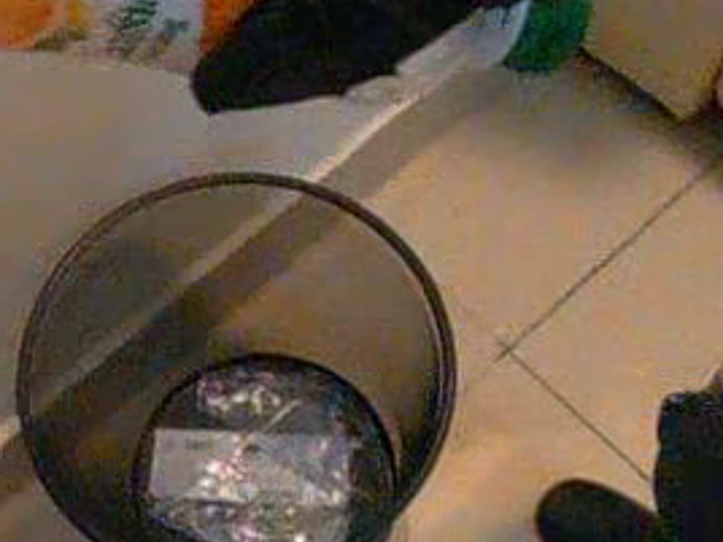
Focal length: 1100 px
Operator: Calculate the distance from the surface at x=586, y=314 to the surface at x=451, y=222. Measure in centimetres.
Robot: 12.9
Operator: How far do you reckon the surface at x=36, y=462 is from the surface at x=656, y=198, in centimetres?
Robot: 55.0
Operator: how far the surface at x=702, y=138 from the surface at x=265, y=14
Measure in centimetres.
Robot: 76.6
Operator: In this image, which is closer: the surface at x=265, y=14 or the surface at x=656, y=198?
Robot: surface at x=265, y=14
